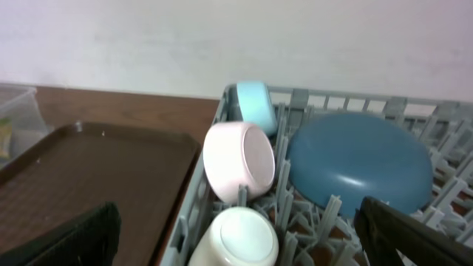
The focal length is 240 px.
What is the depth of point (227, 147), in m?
0.298
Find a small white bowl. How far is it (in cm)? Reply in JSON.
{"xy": [239, 157], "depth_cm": 29.2}
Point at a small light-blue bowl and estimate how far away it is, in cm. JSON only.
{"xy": [253, 98], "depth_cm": 38.9}
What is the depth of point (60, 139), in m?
0.483
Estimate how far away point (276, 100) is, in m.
0.509
